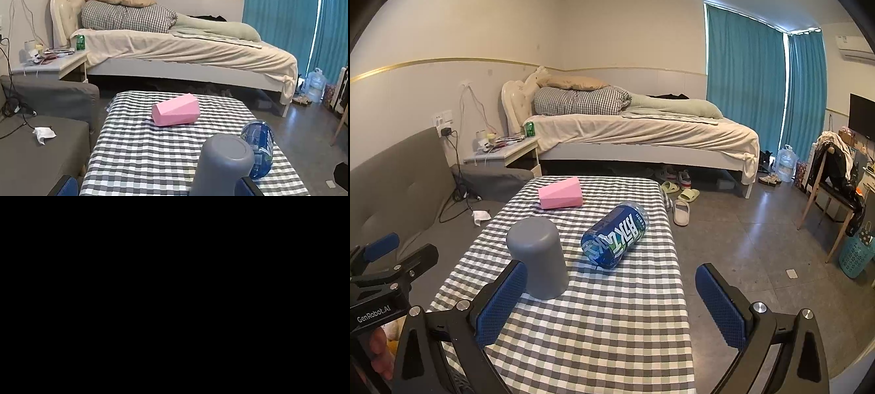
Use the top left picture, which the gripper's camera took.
Query: Planning a pinch grasp: is the pink faceted box at column 176, row 110 narrower than the 4.7 centimetres finger gap?
Result: no
Query: Please tell me the depth of the grey cup at column 220, row 176 as seen from the camera.
Result: 21.3 centimetres
Query: What's the physical length of the pink faceted box at column 176, row 110?
Result: 11.0 centimetres
Query: The bed at column 179, row 46 — depth?
Result: 143.7 centimetres
Query: The pink faceted box at column 176, row 110 from the bed at column 179, row 46, distance?
Result: 115.8 centimetres
